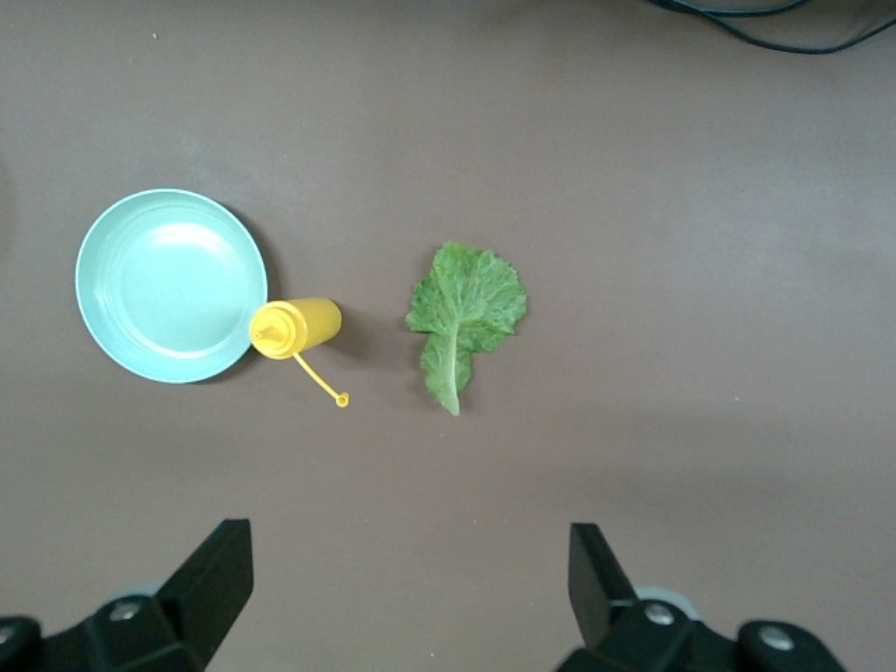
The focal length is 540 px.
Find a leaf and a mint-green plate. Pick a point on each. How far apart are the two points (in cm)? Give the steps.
Leaf: at (468, 301), depth ≈ 55.3 cm
Mint-green plate: at (170, 273), depth ≈ 56.7 cm
Difference in the image plane ≈ 31.5 cm
Depth difference = 56.7 − 55.3 = 1.4 cm
Total distance = √(difference in the image plane² + depth difference²) = √(31.5² + 1.4²) = 31.5 cm
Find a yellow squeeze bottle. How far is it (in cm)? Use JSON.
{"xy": [287, 328], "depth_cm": 42.5}
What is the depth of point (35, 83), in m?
0.56
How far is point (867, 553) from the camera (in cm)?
59.6
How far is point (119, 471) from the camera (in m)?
0.60
